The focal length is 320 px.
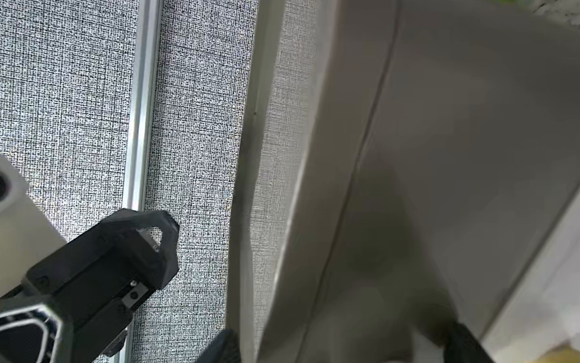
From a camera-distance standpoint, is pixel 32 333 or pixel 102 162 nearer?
pixel 32 333

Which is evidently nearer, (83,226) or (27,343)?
(27,343)

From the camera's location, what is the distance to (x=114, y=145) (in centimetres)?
65.7

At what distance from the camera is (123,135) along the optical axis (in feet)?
2.15

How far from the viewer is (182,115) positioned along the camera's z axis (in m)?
0.67

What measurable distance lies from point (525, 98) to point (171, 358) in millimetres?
827

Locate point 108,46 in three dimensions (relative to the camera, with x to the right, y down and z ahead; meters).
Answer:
(-0.323, -0.231, 0.629)

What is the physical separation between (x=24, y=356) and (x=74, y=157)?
0.54 metres

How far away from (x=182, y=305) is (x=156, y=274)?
20.47 inches

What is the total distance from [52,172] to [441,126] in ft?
2.43

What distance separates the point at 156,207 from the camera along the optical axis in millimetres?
687

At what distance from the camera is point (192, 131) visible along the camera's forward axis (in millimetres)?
673

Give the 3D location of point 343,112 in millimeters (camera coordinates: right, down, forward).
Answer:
(10, -12, 56)

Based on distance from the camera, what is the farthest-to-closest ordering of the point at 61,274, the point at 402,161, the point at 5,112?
the point at 5,112, the point at 61,274, the point at 402,161

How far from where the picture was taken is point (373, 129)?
0.06 m

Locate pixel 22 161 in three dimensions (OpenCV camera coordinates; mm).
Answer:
(-461, -35, 636)

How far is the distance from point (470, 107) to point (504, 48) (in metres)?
0.01

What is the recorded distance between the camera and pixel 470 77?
0.06m

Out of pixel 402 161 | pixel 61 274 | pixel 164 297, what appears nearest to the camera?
pixel 402 161

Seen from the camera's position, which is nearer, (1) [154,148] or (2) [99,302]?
(2) [99,302]

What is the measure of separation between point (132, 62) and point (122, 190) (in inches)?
8.91

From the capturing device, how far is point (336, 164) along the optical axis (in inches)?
2.36

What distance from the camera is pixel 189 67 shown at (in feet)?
2.14
